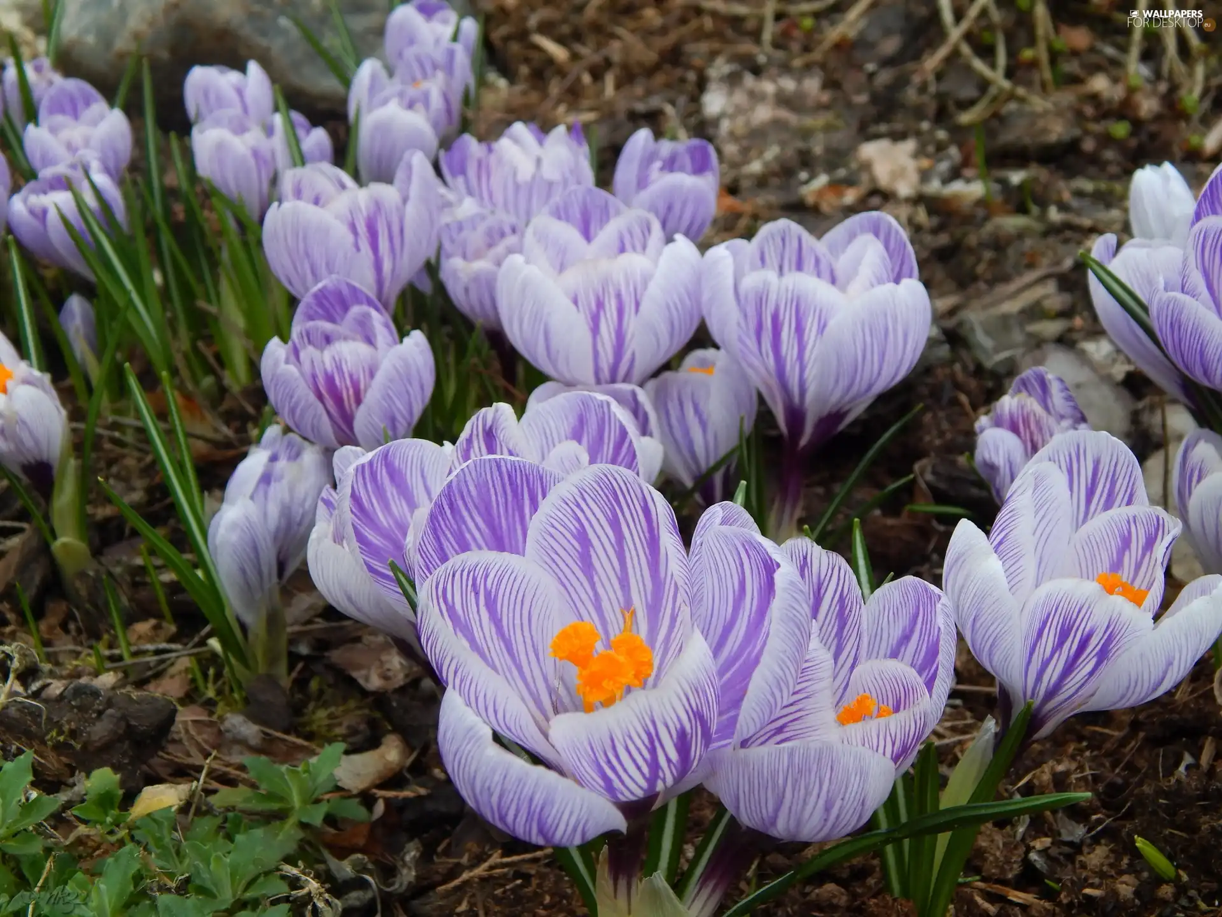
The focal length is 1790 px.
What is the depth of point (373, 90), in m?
0.54
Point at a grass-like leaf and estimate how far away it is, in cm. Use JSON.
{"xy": [860, 472], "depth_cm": 41.1}
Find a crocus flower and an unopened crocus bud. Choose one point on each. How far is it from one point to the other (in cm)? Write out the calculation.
Crocus flower: pixel (566, 643), depth ≈ 28.6 cm
Unopened crocus bud: pixel (266, 519), depth ≈ 39.1 cm
Gap in the image plane ≈ 7.0 cm
Depth gap = 39.1 - 28.6 = 10.5 cm
Straight-line distance = sqrt(gap in the image plane^2 + depth gap^2) = sqrt(7.0^2 + 10.5^2) = 12.6 cm
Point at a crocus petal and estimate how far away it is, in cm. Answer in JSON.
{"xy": [748, 624], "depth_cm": 28.6}
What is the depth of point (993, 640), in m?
0.32
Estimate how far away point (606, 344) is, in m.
0.39
